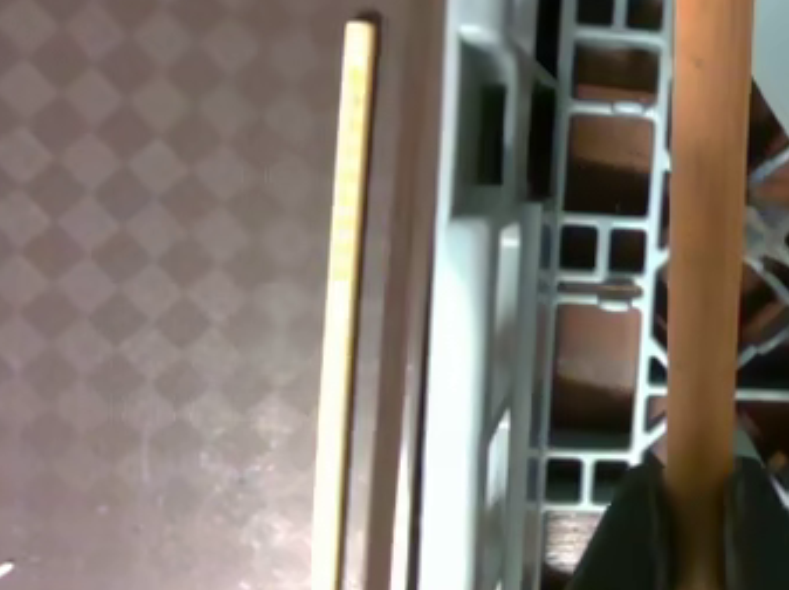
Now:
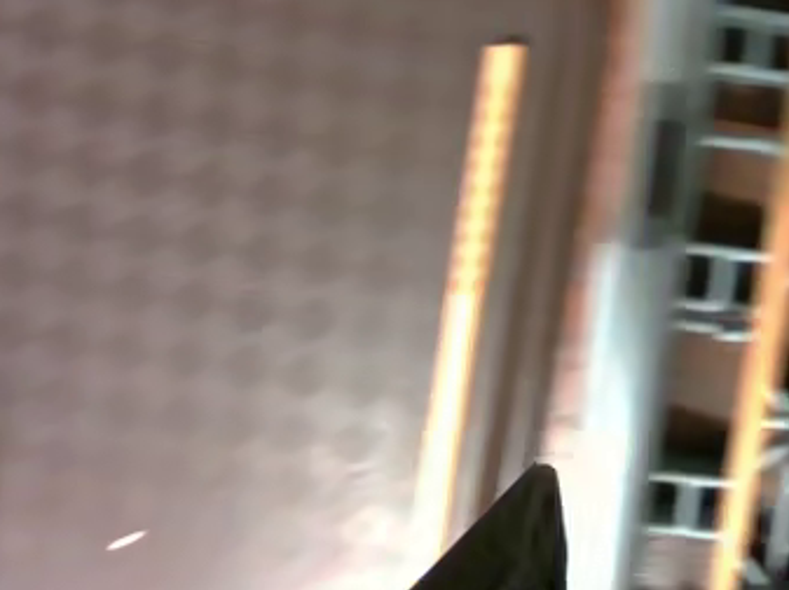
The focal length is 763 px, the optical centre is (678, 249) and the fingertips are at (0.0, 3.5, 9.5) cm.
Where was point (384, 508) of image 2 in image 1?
[274, 513]
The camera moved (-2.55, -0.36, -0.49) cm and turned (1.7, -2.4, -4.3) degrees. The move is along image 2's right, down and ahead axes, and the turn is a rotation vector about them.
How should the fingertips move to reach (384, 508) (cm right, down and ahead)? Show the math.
Match in image 1: (274, 513)
Lens distortion: small
Without the rotation = (274, 513) rotated by (-1.7, 2.4, 4.3) degrees = (291, 503)
Parallax in x = 291 - 384 = -93 px
Pixels from centre = 291 - 678 = -387 px
Depth = (focal length * move right - pixels from centre * move ahead) / parallax = (763 * (-2.55) - (-387) * (-0.49)) / (-93) = (-1945.65 - 189.63) / (-93) = -2135.28 / (-93) = 23.0 cm
Right of the camera = (x - centre x) * depth / focal length = (384 - 678) * 23.0 / 763 = -8.9 cm
Down from the camera = (y - centre y) * depth / focal length = (508 - 249) * 23.0 / 763 = 7.8 cm
Offset = (right, down, depth) - fingertips = (-8.9, 7.8, 23.0) - (0.0, 3.5, 9.5) = (-8.9, 4.3, 13.5) cm
Would closing now pinch that exact spot? no
